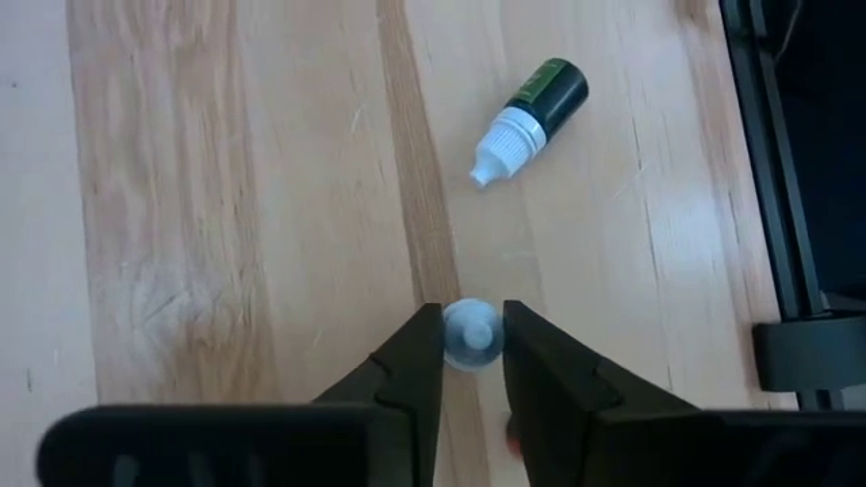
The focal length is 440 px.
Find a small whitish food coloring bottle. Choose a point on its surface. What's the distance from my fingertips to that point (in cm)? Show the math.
Where the fingertips would meet: at (476, 324), depth ≈ 11.0 cm
Small whitish food coloring bottle: at (548, 99), depth ≈ 13.6 cm
Forward = object depth - fingertip depth = 13.6 - 11.0 = 2.6 cm
Right of the fingertips ≈ 2.5 cm
Down from the fingertips ≈ -6.5 cm
Straight-line distance = √(forward² + right² + down²) = √(2.6² + 2.5² + (-6.5)²) = 7.4 cm
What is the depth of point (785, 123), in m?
0.18
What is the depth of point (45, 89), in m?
0.12
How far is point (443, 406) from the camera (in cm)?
13.8
